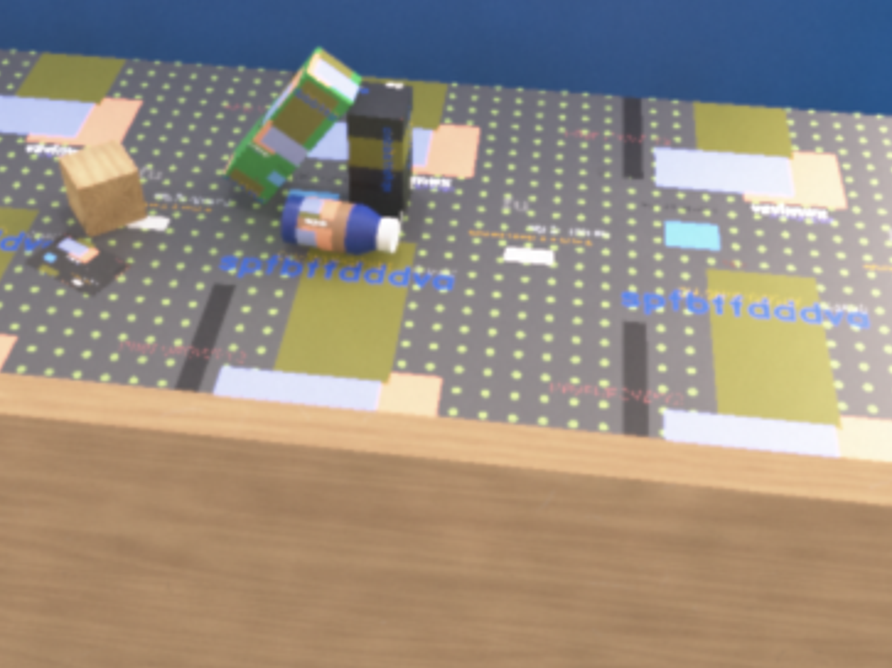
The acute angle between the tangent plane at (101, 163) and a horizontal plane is 0°.
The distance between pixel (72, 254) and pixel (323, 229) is 24 centimeters.
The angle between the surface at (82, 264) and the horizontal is 0°.
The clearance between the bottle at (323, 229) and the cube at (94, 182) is 14 centimeters.
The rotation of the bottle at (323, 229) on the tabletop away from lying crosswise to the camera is 13°.
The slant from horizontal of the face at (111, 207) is 90°.
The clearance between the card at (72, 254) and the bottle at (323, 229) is 14 centimeters.
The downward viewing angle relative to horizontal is 44°.
